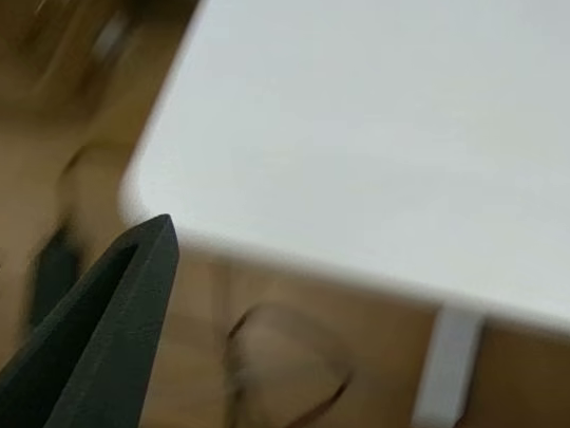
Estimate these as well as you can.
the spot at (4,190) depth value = 4.3 feet
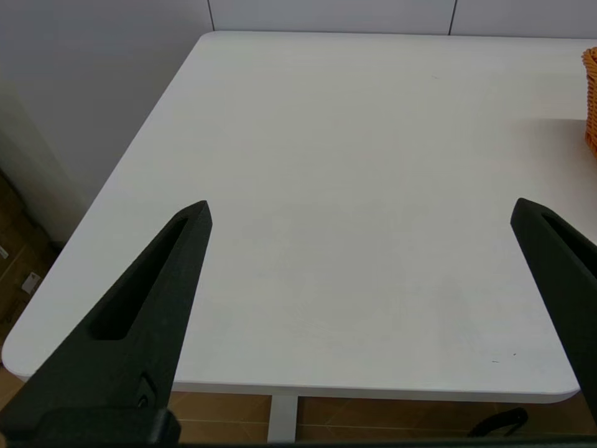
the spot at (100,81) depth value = 2.6 feet
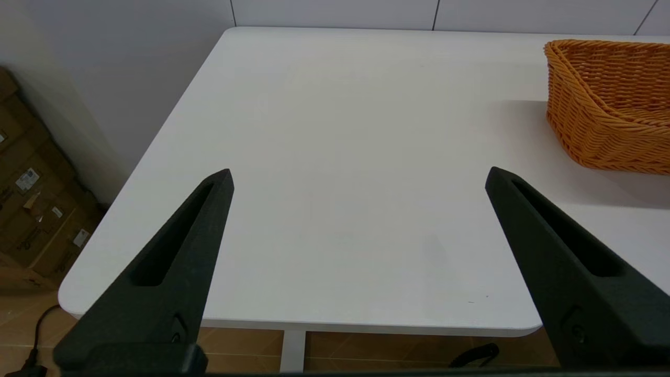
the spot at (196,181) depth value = 1.2 feet
